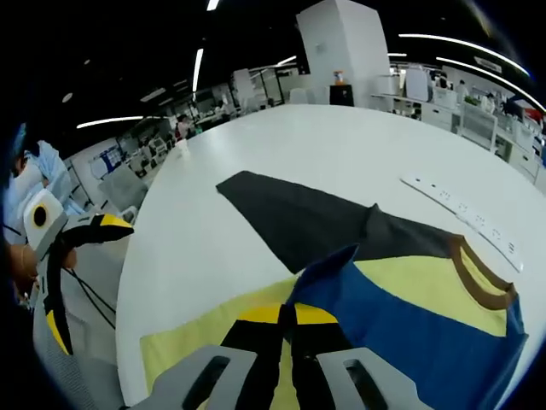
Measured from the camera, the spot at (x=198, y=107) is 457 cm away.
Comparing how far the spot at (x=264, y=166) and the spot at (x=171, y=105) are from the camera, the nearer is the spot at (x=264, y=166).
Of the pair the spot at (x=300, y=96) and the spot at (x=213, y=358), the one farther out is the spot at (x=300, y=96).
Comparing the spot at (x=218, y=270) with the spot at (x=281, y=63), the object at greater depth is the spot at (x=281, y=63).
